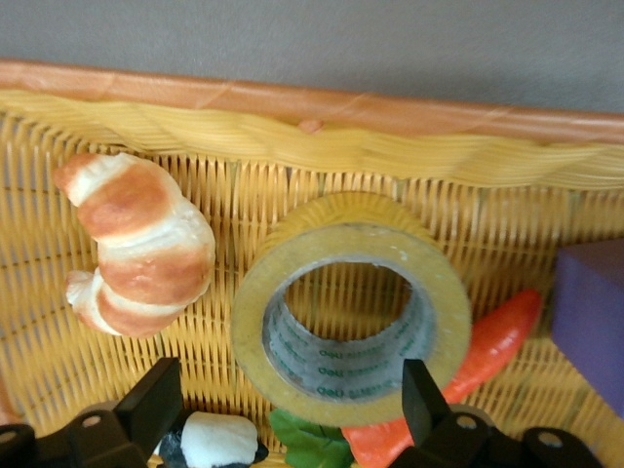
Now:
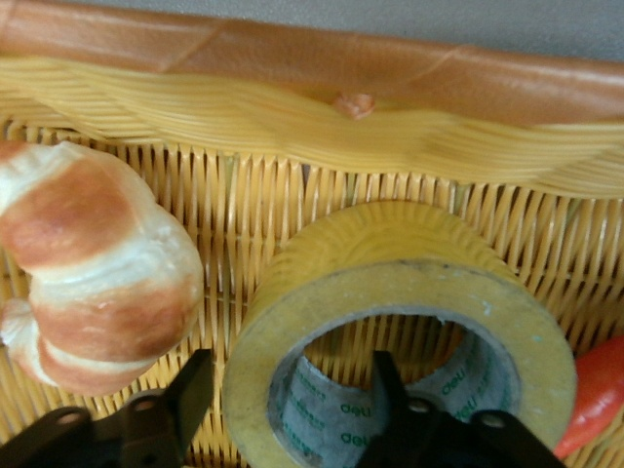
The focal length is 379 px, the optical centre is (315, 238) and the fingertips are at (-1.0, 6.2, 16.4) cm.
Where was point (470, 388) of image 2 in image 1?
[412, 329]
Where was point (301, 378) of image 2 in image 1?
[288, 328]
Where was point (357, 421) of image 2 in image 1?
[331, 361]
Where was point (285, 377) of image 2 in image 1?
[274, 311]
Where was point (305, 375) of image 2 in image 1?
[292, 327]
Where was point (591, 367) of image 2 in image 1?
[502, 312]
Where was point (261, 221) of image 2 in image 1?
[257, 209]
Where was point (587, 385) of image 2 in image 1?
[497, 324]
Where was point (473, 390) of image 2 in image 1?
[413, 329]
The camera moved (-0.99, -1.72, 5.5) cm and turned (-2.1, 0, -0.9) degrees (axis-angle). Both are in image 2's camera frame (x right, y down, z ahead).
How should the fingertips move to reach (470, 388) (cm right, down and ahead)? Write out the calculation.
In image 1: (412, 329)
Lens distortion: small
Corrected for the turn = (412, 329) rotated by (2.1, 0, 0.9) degrees = (410, 316)
Shift in y = 316 - 388 = -72 px
Pixels from centre = 316 - 238 = 78 px
Depth = (focal length · move down - pixels from centre · move ahead) / shift = (379 · (-1.72) - 78 · 5.5) / (-72) = (-651.88 - 429) / (-72) = -1080.88 / (-72) = 15.0 cm
Right of the camera = (x - centre x) · depth / focal length = (470 - 315) · 15.0 / 379 = 6.1 cm
Down from the camera = (y - centre y) · depth / focal length = (388 - 238) · 15.0 / 379 = 5.9 cm
From the fingertips = (right, down, depth) - fingertips = (6.1, 5.9, 15.0) - (-1.0, 6.2, 16.4) = (7.1, -0.3, -1.4) cm
Would the fingertips close on that exact spot? no
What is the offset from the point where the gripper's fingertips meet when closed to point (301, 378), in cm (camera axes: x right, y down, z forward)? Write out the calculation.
In image 1: (288, 328)
Lens distortion: small
Corrected for the turn = (288, 328) rotated by (2.1, 0, 0.9) degrees = (287, 313)
Shift in y = 313 - 378 = -65 px
Pixels from centre = 313 - 238 = 75 px
Depth = (focal length · move down - pixels from centre · move ahead) / shift = (379 · (-1.72) - 75 · 5.5) / (-65) = (-651.88 - 412.5) / (-65) = -1064.38 / (-65) = 16.4 cm
Right of the camera = (x - centre x) · depth / focal length = (301 - 315) · 16.4 / 379 = -0.6 cm
Down from the camera = (y - centre y) · depth / focal length = (378 - 238) · 16.4 / 379 = 6.1 cm
From the fingertips = (right, down, depth) - fingertips = (-0.6, 6.1, 16.4) - (-1.0, 6.2, 16.4) = (0.4, -0.1, 0.0) cm
Would the fingertips close on that exact spot? yes
